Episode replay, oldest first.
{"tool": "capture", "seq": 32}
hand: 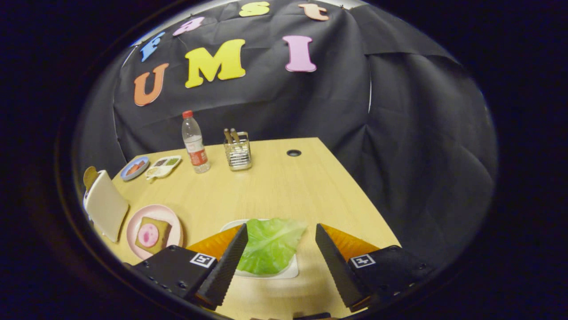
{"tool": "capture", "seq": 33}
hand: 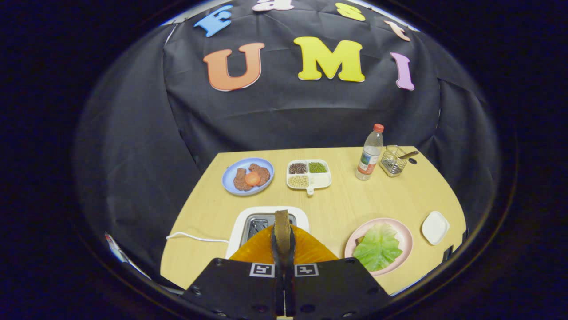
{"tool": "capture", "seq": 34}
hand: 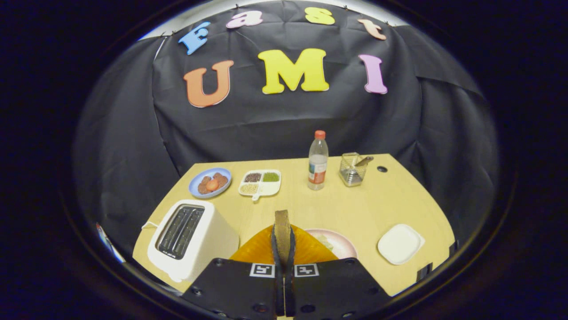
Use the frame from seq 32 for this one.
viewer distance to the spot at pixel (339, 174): 41.8 centimeters
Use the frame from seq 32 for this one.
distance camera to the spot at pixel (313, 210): 29.8 centimeters
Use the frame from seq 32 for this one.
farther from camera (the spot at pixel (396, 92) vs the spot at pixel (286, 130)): the spot at pixel (286, 130)
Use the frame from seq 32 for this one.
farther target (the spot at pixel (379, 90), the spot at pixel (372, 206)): the spot at pixel (379, 90)
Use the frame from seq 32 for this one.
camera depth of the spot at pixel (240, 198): 33.1 centimeters
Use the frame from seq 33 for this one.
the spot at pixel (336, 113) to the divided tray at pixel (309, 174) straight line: 43.5 centimeters
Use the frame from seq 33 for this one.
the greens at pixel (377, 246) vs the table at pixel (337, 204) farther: the table
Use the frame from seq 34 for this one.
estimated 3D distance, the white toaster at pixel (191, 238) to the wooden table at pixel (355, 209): 45.1 centimeters
